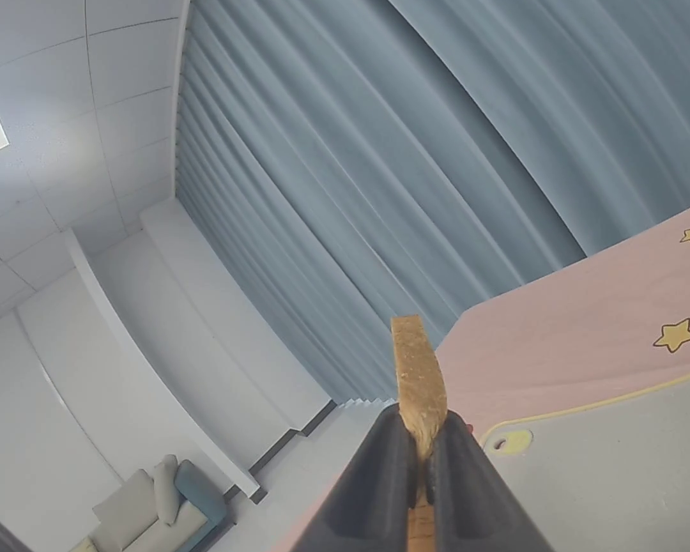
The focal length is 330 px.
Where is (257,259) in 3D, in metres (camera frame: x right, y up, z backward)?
(-0.713, 0.124, -2.744)

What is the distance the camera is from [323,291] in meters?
2.20

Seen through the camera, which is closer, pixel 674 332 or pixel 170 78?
pixel 674 332

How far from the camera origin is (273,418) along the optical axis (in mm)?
3502

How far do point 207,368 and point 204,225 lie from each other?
1461 millimetres

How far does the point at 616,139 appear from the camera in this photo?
2.034 feet

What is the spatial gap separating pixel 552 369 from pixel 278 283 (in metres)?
2.52

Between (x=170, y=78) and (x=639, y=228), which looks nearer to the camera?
(x=639, y=228)

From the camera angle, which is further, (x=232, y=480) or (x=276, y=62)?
(x=232, y=480)

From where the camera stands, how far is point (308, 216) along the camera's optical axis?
1852 millimetres

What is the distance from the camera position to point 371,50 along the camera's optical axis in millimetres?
992

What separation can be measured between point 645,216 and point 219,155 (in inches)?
97.45

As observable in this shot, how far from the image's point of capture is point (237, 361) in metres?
3.40

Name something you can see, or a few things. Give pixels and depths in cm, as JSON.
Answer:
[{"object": "bread", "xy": [417, 381], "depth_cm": 9.3}, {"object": "board", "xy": [681, 490], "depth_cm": 10.3}]

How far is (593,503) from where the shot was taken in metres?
0.15

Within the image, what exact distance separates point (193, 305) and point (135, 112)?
194.7cm

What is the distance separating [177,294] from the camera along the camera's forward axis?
140.33 inches

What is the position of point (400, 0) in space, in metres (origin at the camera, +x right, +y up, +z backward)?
(0.128, 0.824, -0.791)
